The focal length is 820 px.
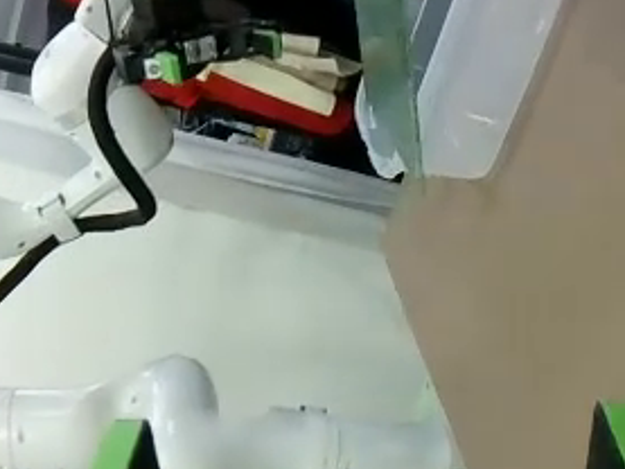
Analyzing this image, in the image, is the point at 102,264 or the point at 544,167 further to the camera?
the point at 102,264

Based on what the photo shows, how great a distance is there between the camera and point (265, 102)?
2.093m

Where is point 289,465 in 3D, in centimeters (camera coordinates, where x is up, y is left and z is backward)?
(-27.6, 2.9, -94.5)

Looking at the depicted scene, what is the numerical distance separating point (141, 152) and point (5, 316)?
1.388m

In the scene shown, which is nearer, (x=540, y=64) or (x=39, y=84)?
(x=540, y=64)

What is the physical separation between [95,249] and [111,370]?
14.24 inches

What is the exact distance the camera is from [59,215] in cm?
89.3

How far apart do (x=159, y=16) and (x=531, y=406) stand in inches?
18.53

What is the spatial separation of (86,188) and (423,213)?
0.380 metres

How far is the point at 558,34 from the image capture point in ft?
2.194

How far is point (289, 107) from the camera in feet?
6.810

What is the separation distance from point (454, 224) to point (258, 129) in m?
1.853

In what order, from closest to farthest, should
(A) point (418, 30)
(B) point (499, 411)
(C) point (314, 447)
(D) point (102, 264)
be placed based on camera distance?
(B) point (499, 411) < (A) point (418, 30) < (C) point (314, 447) < (D) point (102, 264)

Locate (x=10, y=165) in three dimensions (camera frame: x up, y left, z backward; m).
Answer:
(0.159, 0.727, -1.860)

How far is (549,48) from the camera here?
68.2 centimetres

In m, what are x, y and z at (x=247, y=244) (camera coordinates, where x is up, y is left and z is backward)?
(-0.026, 0.165, -2.041)

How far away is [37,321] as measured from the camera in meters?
2.079

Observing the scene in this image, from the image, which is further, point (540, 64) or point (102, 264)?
point (102, 264)

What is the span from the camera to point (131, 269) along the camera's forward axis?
204.1 cm

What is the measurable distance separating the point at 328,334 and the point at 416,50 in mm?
1424

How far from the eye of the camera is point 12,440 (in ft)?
2.894

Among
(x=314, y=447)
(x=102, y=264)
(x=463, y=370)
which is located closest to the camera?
(x=463, y=370)

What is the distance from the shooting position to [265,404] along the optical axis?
222.9cm
